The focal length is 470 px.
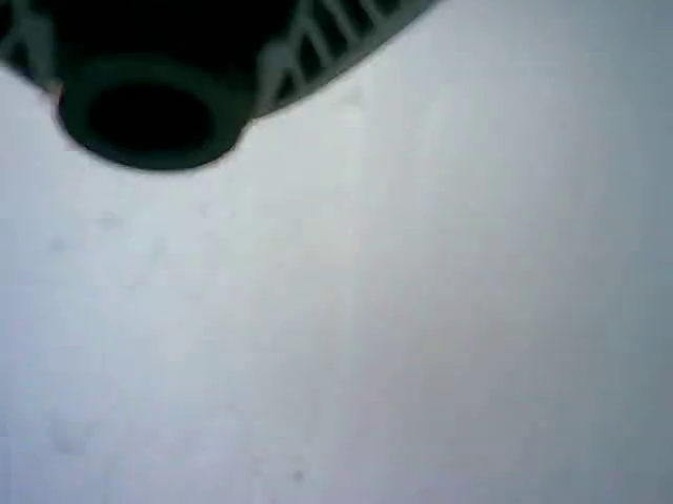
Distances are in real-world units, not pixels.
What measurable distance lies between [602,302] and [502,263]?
2.34 inches

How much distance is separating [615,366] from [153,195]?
266 mm

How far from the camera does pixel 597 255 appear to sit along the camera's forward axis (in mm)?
263

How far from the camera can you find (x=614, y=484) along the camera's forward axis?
25.8 cm

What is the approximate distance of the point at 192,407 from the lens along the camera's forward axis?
24.7 cm

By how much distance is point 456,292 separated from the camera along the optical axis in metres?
0.259

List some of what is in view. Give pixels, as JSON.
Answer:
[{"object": "dark sleeve", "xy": [153, 116]}]

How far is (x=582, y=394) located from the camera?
0.260m

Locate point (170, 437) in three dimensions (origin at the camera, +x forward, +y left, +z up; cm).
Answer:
(24.5, 9.1, -9.5)

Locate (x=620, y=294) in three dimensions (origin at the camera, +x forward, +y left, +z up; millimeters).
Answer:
(263, -150, -23)

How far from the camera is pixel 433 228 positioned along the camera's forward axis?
25.9 cm

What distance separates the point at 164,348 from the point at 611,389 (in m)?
0.241

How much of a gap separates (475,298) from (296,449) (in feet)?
0.411

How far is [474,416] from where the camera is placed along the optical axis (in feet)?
0.840

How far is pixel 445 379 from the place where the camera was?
0.256m
